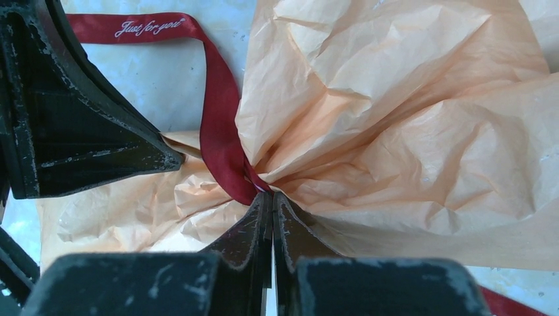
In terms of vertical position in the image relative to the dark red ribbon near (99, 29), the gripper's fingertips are further down.
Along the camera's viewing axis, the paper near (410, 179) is 128 millimetres out.
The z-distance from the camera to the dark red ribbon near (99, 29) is 240 millimetres.
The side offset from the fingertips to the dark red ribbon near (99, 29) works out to 149 millimetres to the left.
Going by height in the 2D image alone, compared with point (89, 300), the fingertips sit higher.
